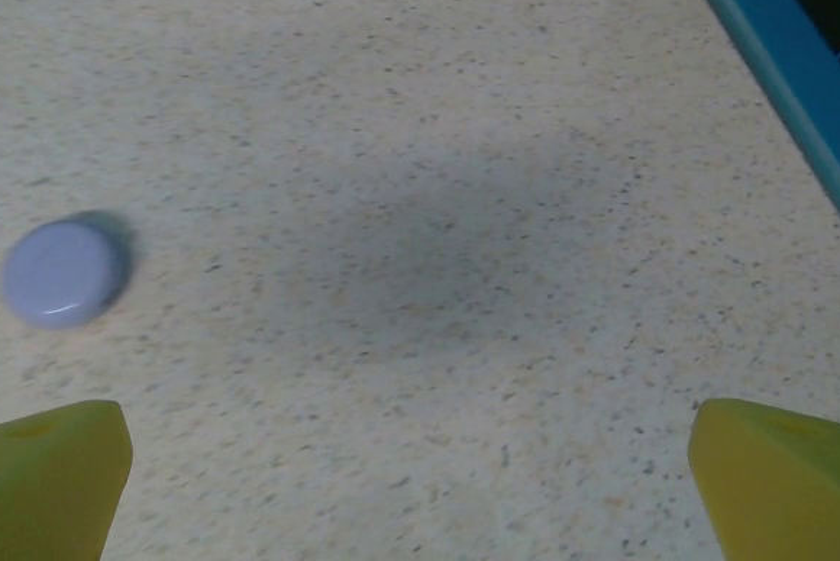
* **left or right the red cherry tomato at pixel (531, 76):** red cherry tomato not visible
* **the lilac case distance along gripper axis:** 5.3 in
